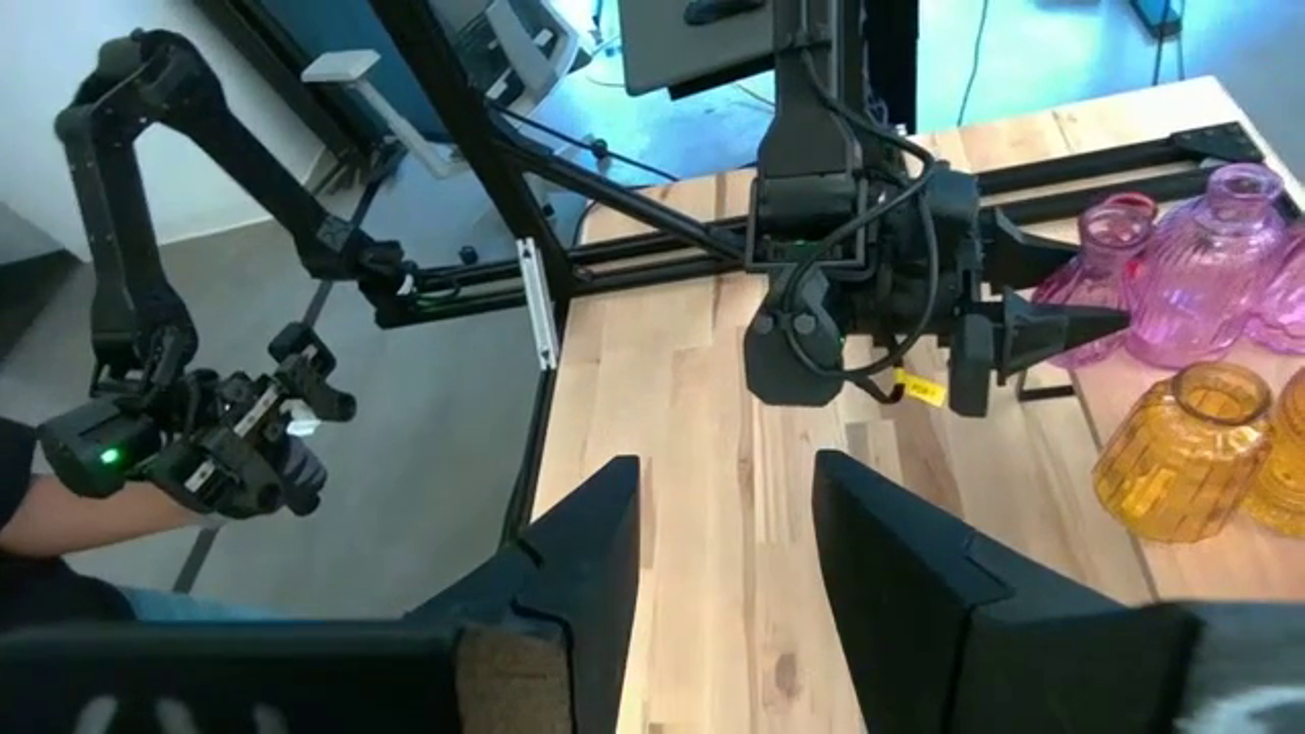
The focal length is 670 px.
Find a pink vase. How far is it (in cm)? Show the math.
Location: (1197, 282)
Opposite edges: (1153, 363), (1260, 166)
Apparent size = sqrt((1260 - 1153)^2 + (363 - 166)^2) = 224 px
Real size ≈ 12.5 cm
Distance = focal length * real size / apparent size = 670 * 12.5 / 224 = 37.4 cm
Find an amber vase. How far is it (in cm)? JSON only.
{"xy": [1185, 451], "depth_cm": 31.5}
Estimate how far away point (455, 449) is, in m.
1.887
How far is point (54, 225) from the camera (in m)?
3.093
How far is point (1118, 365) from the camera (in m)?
0.435
